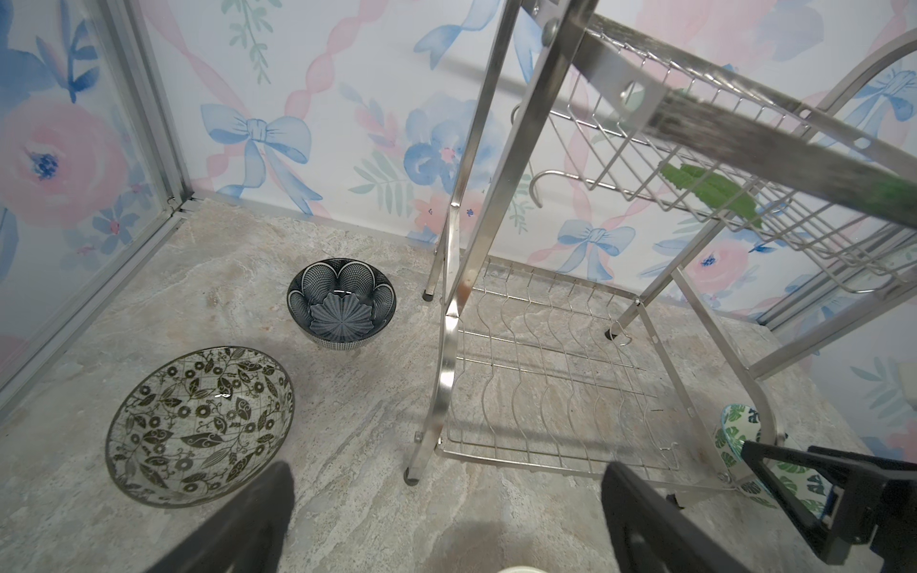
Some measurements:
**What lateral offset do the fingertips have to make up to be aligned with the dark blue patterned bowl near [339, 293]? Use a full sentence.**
In the left-right direction, the dark blue patterned bowl near [339, 293] is displaced from the claw by 13.7 centimetres left.

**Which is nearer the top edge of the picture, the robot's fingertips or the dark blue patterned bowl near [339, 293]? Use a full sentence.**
The dark blue patterned bowl near [339, 293] is closer to the top edge than the robot's fingertips.

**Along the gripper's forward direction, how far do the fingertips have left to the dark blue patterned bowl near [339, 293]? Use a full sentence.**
Projected onto the approach axis, the distance from the fingertips to the dark blue patterned bowl near [339, 293] comes to 30.1 centimetres.

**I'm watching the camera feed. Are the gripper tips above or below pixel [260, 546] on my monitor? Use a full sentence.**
In the picture, the gripper tips are above pixel [260, 546].

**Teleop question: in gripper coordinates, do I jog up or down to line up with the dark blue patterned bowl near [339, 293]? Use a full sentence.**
For pointing at the dark blue patterned bowl near [339, 293], the required vertical shift in the gripper's own frame is down.

